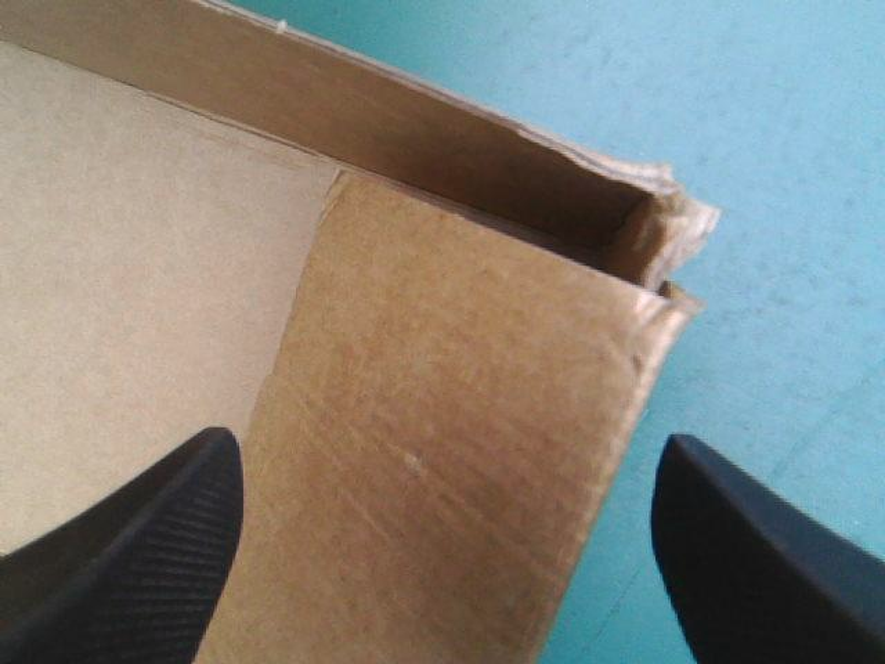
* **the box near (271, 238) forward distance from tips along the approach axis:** 11.7 cm
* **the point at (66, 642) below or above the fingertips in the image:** below
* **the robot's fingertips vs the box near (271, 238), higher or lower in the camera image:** lower
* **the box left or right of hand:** left
